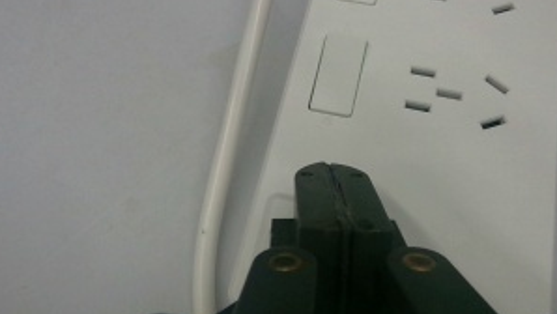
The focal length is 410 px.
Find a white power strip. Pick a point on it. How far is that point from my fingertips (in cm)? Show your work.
Where the fingertips would meet: pixel (324, 204), depth: about 11.2 cm
White power strip: pixel (417, 103), depth: about 12.7 cm
Ahead = object depth - fingertip depth = 12.7 - 11.2 = 1.5 cm
Right of the fingertips: about 3.0 cm
Down from the fingertips: about -3.1 cm
Straight-line distance = sqrt(ahead^2 + right^2 + down^2) = sqrt(1.5^2 + 3.0^2 + (-3.1)^2) = 4.6 cm
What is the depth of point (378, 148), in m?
0.123
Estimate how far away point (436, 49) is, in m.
0.132
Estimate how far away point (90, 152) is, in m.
0.153
